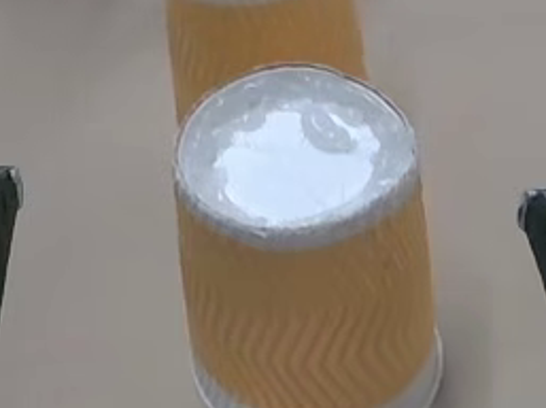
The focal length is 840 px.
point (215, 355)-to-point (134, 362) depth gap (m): 0.05
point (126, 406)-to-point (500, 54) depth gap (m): 0.09
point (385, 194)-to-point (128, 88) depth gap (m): 0.16
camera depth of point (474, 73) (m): 0.32
